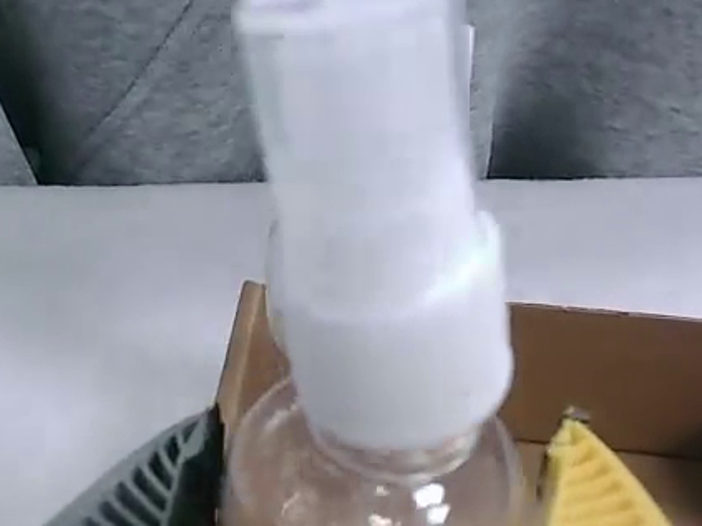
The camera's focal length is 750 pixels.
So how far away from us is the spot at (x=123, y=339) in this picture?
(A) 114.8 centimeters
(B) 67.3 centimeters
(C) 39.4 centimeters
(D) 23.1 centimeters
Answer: D
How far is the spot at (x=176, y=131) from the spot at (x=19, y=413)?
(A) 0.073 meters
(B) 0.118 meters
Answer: B
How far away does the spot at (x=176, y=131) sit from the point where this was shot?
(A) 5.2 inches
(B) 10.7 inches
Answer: B
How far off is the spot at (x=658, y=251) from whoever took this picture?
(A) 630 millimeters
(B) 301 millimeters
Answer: B
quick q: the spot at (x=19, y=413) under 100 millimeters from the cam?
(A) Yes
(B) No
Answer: B
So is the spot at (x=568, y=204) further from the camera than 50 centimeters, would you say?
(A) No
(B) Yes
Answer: A
